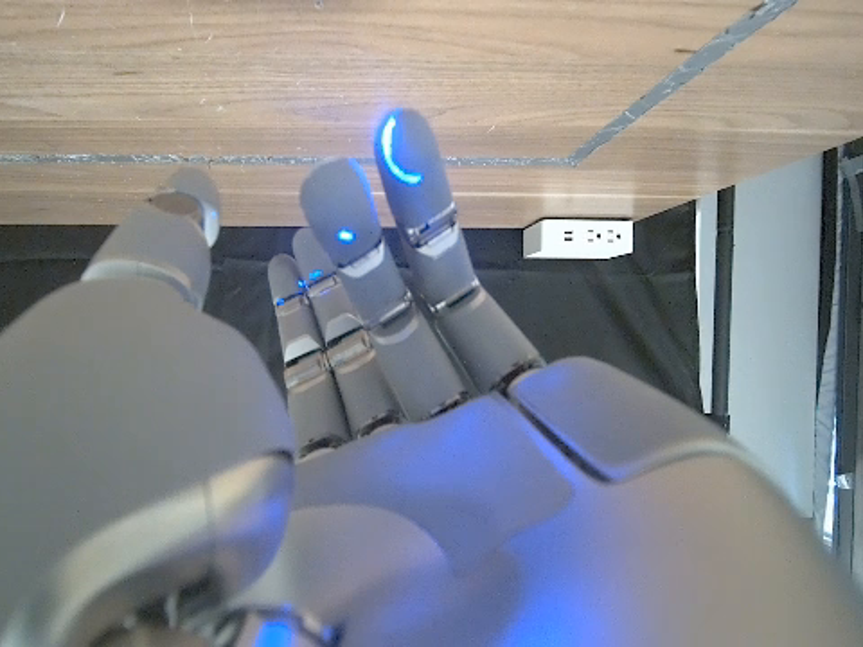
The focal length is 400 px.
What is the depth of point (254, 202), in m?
0.509
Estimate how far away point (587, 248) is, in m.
0.601
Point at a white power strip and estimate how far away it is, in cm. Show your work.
Pixel: (558, 236)
Edges: (524, 239), (631, 239)
Size in pixels = 631 - 524 = 107 px
Actual size ≈ 15.3 cm
Depth = focal length × actual size / size in pixels = 400 × 15.3 / 107 = 57.2 cm
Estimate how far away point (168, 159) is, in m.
0.381
